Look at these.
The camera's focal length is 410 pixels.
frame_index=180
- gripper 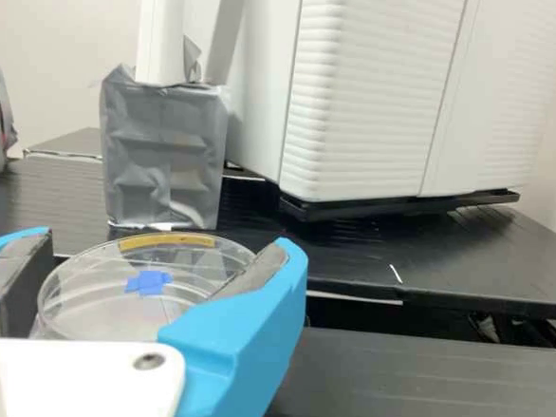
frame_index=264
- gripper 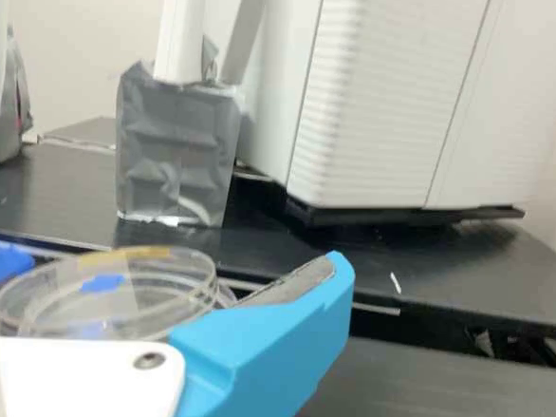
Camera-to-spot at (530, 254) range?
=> about 41.1cm
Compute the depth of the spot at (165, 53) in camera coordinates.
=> about 29.5cm
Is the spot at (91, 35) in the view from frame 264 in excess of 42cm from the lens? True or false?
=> true
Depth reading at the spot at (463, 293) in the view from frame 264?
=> about 30.5cm
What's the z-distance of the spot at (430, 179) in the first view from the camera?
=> about 37.2cm
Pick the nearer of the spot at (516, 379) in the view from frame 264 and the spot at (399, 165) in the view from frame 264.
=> the spot at (516, 379) in the view from frame 264
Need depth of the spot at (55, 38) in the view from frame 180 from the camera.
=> about 83.6cm
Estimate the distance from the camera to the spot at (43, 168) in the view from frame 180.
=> about 47.2cm
